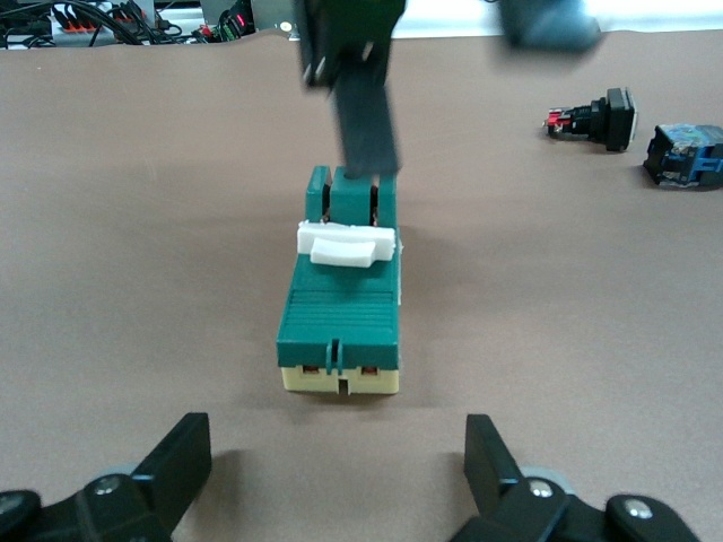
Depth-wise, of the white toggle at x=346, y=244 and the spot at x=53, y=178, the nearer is the white toggle at x=346, y=244.
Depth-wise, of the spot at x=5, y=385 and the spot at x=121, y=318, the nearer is the spot at x=5, y=385.
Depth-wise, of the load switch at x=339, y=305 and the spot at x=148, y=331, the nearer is the load switch at x=339, y=305.
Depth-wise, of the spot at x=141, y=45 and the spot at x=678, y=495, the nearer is the spot at x=678, y=495.
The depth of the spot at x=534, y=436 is 6 inches.
